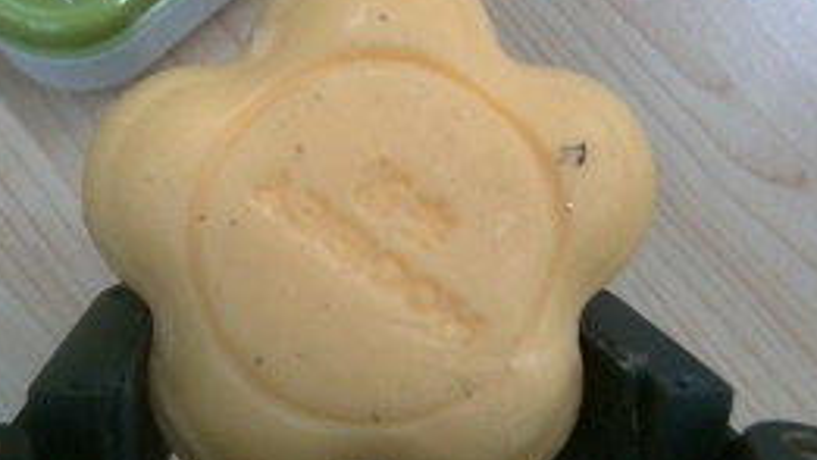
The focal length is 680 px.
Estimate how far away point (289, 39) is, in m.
0.069
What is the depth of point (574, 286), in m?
0.075
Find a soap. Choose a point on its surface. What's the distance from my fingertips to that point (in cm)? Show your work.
Where the fingertips would meet: pixel (365, 342), depth ~ 11.2 cm
Soap: pixel (370, 189), depth ~ 6.8 cm
Ahead = object depth - fingertip depth = 6.8 - 11.2 = -4.4 cm
Right of the fingertips ~ -0.3 cm
Down from the fingertips ~ -1.8 cm
Total distance = sqrt(ahead**2 + right**2 + down**2) = sqrt((-4.4)**2 + (-0.3)**2 + (-1.8)**2) = 4.8 cm
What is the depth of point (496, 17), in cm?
17.8
